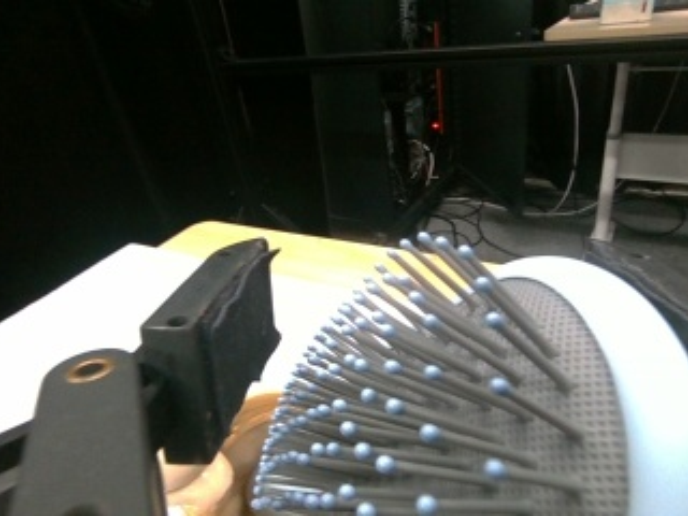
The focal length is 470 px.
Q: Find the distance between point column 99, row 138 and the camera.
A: approximately 1.23 m
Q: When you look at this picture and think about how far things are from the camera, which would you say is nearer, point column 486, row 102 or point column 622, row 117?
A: point column 622, row 117
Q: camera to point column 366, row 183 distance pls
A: approximately 1.57 m
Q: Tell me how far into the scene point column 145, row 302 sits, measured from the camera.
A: approximately 0.45 m
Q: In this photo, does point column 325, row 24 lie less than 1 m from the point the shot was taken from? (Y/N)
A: N
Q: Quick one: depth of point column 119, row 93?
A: approximately 1.25 m
